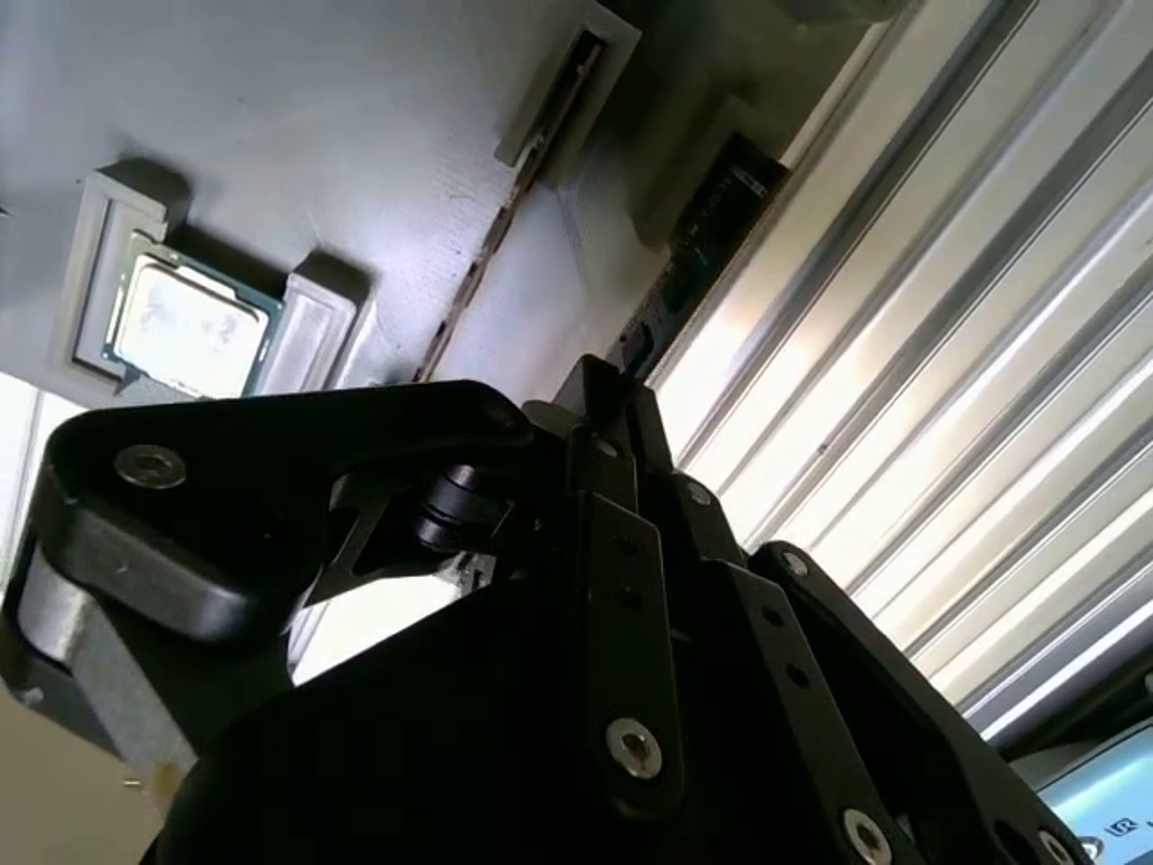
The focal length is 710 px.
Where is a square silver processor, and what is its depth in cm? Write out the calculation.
Pixel: (190, 334)
Edges: (118, 302), (260, 360)
Size in pixels = sqrt((260 - 118)**2 + (360 - 302)**2) = 153 px
Physical size ~ 3.6 cm
Distance from the camera = focal length * physical size / size in pixels = 710 * 3.6 / 153 = 16.7 cm
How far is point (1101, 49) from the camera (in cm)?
16.3
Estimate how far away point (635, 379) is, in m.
0.150
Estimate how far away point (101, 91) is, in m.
0.160
